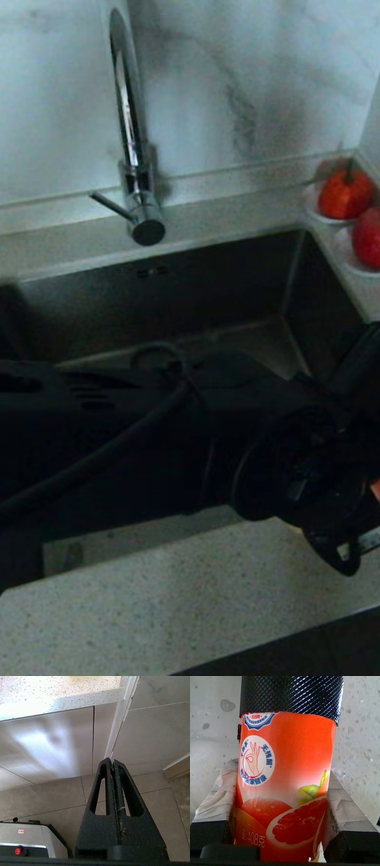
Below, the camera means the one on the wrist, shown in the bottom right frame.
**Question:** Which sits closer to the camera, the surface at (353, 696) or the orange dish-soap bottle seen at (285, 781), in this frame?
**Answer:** The orange dish-soap bottle seen at (285, 781)

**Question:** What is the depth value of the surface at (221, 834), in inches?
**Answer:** 2.9 inches

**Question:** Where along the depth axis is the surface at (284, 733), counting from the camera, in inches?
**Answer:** 3.3 inches

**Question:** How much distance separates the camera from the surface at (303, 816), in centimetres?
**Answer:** 9.3 centimetres

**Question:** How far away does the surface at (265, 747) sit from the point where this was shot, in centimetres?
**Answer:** 8.6 centimetres

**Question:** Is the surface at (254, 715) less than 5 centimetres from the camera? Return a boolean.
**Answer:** False

